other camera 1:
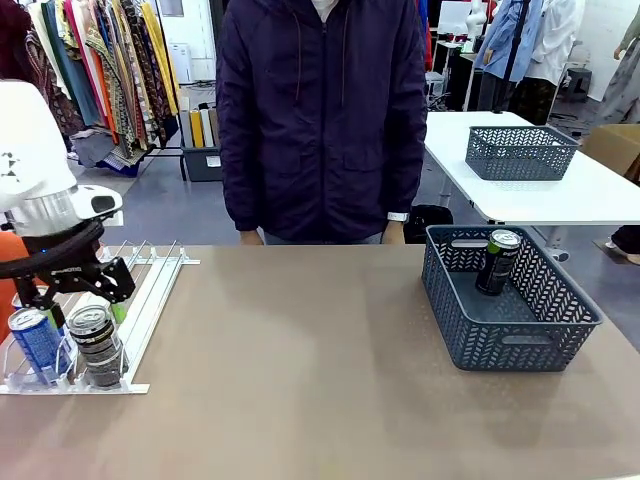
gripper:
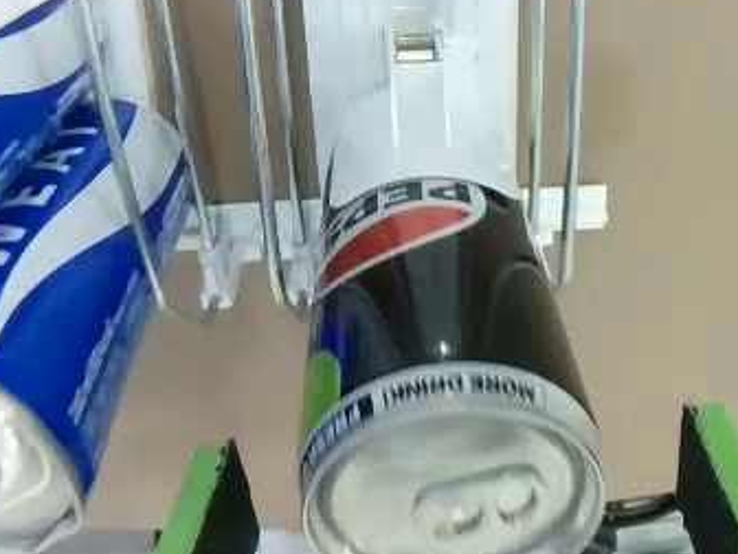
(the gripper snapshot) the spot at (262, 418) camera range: 32.7cm
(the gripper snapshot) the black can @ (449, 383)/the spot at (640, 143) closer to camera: The black can @ (449, 383)
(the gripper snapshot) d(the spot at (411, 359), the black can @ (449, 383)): 0.9cm
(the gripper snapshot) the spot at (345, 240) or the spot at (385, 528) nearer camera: The spot at (385, 528)
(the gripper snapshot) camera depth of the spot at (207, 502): 12.8cm
